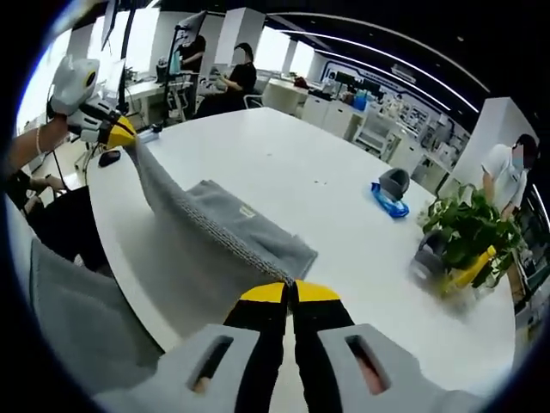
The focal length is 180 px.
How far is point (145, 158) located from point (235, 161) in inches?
15.66

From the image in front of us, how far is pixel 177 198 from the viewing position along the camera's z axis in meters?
0.139

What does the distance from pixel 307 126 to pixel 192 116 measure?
1.806 metres

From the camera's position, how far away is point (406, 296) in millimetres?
321

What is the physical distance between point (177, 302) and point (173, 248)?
0.109 m

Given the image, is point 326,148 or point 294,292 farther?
point 326,148

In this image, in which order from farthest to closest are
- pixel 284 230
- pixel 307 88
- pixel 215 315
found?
1. pixel 307 88
2. pixel 284 230
3. pixel 215 315

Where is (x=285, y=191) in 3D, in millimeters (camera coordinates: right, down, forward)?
(4, -29, 507)

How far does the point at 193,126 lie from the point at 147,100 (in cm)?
225.2

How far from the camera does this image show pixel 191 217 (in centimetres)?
13.4

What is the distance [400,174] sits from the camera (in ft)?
2.009

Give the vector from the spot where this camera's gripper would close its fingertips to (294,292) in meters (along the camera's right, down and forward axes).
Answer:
(-0.005, -0.002, -0.031)

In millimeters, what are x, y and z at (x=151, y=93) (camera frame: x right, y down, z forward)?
(-1535, -1254, 1396)

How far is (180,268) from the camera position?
27.2 cm

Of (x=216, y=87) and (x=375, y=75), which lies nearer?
(x=216, y=87)

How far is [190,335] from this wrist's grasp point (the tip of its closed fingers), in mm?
224

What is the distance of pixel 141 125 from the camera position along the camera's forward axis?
2.040 metres

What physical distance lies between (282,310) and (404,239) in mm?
553

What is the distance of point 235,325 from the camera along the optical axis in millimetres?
61

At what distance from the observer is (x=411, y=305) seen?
301mm

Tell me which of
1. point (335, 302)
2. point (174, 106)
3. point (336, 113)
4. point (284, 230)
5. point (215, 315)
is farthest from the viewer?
point (336, 113)

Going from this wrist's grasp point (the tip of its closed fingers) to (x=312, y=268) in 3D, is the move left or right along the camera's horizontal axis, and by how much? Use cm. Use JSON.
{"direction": "right", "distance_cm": 4.5}

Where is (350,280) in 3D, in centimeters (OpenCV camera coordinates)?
(13.8, 16.4, 33.7)

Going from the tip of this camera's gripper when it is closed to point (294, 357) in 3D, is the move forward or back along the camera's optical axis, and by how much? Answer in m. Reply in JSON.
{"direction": "forward", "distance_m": 0.077}

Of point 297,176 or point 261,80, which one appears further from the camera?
point 261,80

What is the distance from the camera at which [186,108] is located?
77.46 inches

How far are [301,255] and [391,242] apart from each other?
0.959ft
